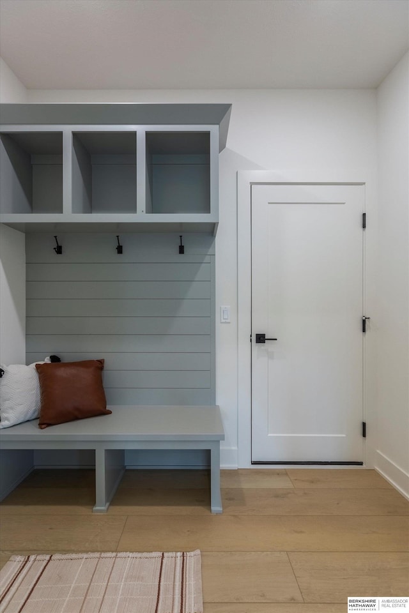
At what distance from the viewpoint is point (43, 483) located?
2500 millimetres

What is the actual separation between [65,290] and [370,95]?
2714mm

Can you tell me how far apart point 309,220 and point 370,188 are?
51 centimetres

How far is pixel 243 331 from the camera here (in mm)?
2709

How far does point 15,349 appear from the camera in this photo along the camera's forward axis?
100 inches

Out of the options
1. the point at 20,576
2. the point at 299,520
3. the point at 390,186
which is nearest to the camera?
the point at 20,576

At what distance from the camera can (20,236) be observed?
2617 mm

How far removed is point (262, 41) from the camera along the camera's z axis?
86.1 inches

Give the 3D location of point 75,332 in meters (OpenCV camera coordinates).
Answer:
(-0.96, 0.19, 2.69)

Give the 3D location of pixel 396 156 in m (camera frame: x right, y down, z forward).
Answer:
(1.30, -1.02, 2.44)

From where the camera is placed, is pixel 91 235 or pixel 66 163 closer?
pixel 66 163

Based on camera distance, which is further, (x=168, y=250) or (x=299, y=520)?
(x=168, y=250)

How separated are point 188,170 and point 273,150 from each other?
651 mm

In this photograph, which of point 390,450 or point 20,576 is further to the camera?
point 390,450

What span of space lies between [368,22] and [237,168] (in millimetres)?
1110

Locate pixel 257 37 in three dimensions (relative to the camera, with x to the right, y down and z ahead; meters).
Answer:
(0.32, -1.61, 2.15)

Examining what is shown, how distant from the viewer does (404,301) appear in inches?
92.7

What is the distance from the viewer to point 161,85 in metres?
2.64

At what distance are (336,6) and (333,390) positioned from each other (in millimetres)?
2405

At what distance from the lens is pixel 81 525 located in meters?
2.02

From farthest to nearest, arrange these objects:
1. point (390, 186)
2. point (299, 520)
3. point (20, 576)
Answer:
point (390, 186), point (299, 520), point (20, 576)

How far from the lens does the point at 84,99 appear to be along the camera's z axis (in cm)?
270

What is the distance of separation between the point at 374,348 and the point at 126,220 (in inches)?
79.8
